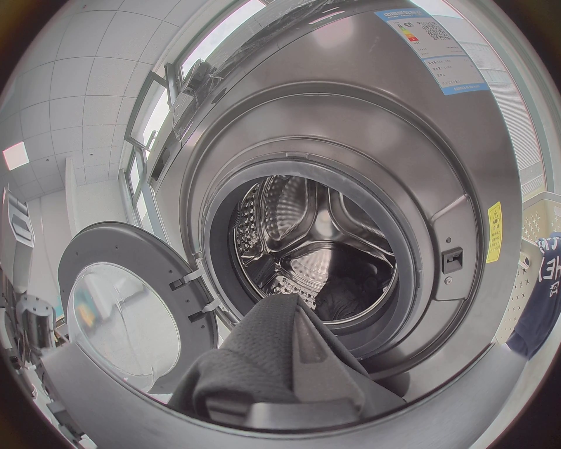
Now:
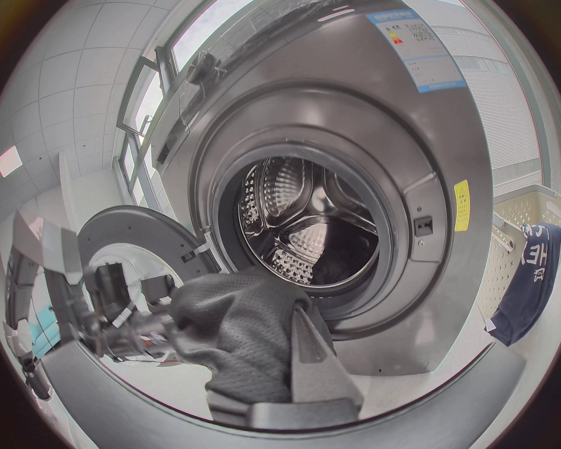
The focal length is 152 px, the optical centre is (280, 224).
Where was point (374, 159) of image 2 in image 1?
[395, 178]
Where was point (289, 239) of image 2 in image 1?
[291, 265]
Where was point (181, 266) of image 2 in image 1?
[168, 294]
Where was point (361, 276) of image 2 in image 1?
[374, 313]
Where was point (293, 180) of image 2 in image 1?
[296, 202]
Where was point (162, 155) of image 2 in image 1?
[156, 171]
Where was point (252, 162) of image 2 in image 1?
[247, 181]
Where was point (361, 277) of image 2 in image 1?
[374, 314]
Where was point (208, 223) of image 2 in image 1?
[200, 248]
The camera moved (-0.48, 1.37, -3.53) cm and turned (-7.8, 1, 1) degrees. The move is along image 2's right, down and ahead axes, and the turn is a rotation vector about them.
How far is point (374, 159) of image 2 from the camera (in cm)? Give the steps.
In image 1: (395, 178)
Lens distortion: too large to triangulate
Estimated depth ≈ 13.4 cm
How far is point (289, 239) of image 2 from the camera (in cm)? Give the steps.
In image 1: (291, 265)
Lens distortion: small
Corrected for the turn = (291, 265) rotated by (7.8, -1, -1) degrees = (289, 243)
Shift in y = 243 - 239 = 4 px, too small to triangulate
Estimated depth ≈ 58.3 cm
